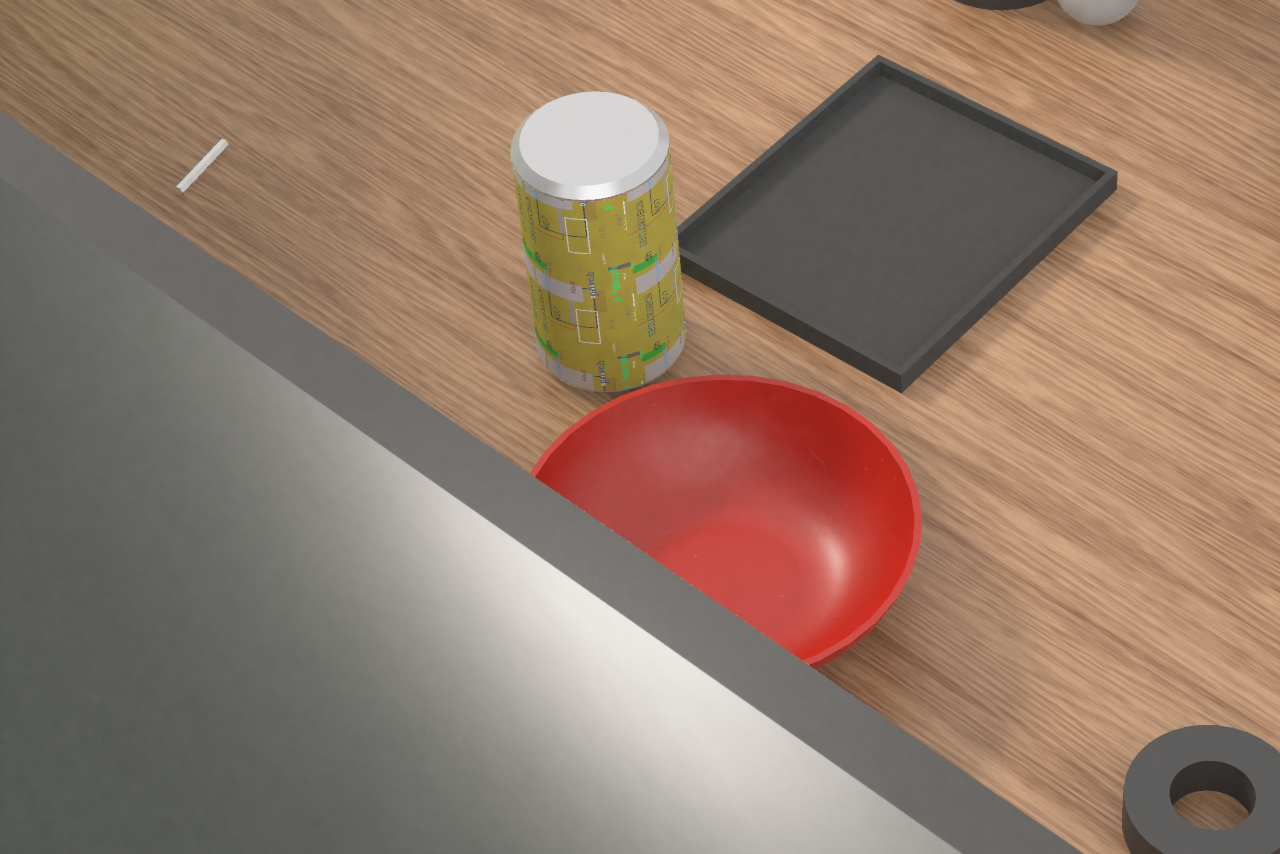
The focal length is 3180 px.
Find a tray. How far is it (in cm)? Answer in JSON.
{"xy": [890, 220], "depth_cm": 144.1}
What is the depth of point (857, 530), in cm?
130.1
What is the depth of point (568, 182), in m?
1.30
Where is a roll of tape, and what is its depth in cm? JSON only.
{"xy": [1196, 770], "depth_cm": 120.8}
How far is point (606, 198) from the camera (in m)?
1.30
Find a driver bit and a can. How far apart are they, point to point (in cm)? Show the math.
Driver bit: at (201, 167), depth ≈ 149.7 cm
Can: at (600, 240), depth ≈ 131.2 cm
Offset across the image ≈ 19.5 cm
Depth offset = 149.7 − 131.2 = 18.5 cm
Straight-line distance = √(offset across the image² + depth offset²) = √(19.5² + 18.5²) = 26.9 cm
